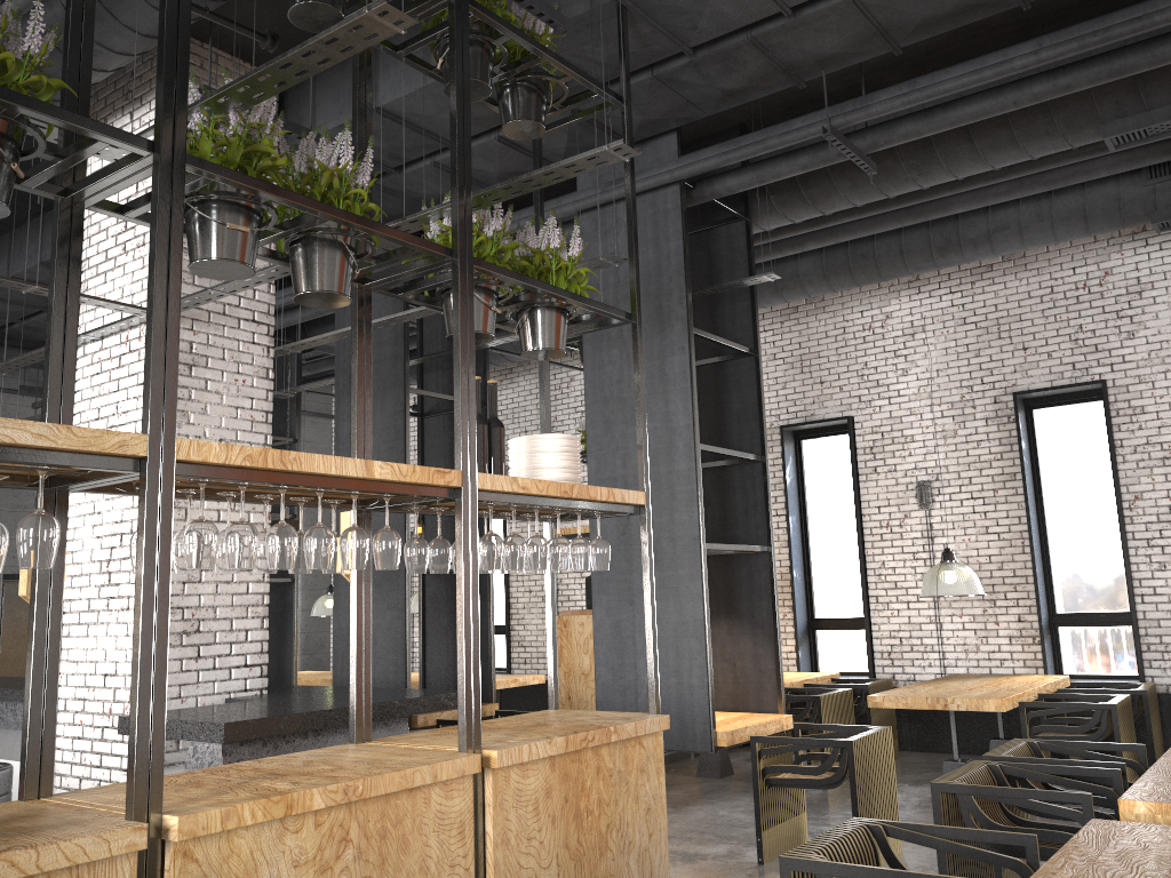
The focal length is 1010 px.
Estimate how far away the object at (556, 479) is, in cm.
461.2
